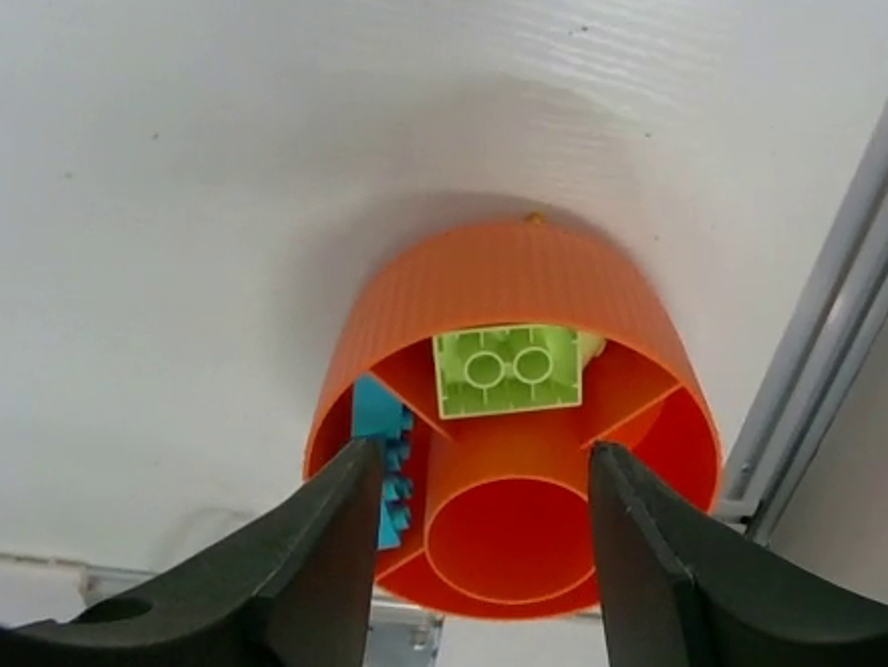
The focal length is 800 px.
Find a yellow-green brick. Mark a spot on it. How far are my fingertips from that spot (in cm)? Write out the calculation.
Where the fingertips would meet: pixel (483, 455), depth ~ 14.9 cm
Yellow-green brick: pixel (508, 371), depth ~ 25.9 cm
Ahead = object depth - fingertip depth = 25.9 - 14.9 = 11.0 cm
Right of the fingertips ~ 0.6 cm
Down from the fingertips ~ -1.1 cm
Total distance = sqrt(ahead**2 + right**2 + down**2) = sqrt(11.0**2 + 0.6**2 + (-1.1)**2) = 11.1 cm
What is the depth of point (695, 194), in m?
0.323
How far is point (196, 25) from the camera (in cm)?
28.2
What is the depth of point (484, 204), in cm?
32.3
